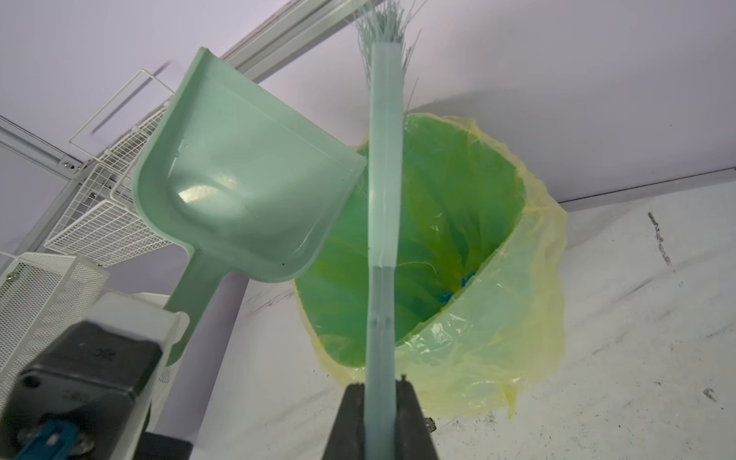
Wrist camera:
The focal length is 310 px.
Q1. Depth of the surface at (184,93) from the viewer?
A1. Approx. 0.222 meters

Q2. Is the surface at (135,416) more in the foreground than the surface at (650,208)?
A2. Yes

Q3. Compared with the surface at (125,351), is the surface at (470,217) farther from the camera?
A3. Yes

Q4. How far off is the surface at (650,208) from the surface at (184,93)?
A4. Approx. 0.534 meters

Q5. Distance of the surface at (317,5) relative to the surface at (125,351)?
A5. Approx. 0.290 meters

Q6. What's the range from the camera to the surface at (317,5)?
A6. Approx. 0.280 meters

